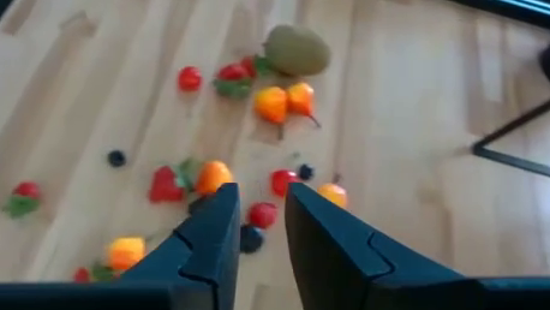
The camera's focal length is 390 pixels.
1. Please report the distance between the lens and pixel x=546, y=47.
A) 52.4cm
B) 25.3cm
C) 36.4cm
A
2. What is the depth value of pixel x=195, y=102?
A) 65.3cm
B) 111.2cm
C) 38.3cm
C
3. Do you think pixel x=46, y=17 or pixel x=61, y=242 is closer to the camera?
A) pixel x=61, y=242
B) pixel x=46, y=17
A
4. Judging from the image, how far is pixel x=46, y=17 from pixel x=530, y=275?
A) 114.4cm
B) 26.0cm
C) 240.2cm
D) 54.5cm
D
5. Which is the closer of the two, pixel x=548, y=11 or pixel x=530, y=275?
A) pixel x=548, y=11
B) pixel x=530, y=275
B
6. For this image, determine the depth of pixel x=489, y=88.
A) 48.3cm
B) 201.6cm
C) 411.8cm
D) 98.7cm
A
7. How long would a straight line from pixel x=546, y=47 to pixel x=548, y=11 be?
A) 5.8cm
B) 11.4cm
A
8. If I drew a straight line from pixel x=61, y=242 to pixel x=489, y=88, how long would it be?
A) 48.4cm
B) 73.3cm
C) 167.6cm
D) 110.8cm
A
